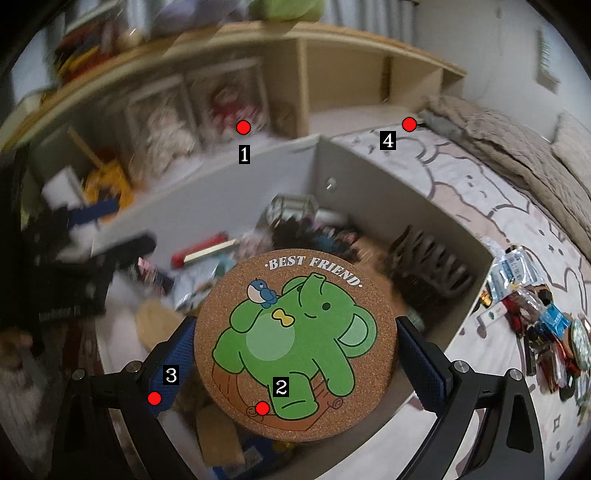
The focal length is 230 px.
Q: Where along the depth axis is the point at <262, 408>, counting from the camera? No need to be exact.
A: about 76 mm
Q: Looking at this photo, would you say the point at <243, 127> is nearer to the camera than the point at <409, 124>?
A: yes
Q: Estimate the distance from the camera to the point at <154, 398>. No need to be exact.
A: about 57 mm
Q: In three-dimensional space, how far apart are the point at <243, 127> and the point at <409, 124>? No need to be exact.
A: about 568 mm
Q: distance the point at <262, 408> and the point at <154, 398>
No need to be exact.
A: about 43 mm
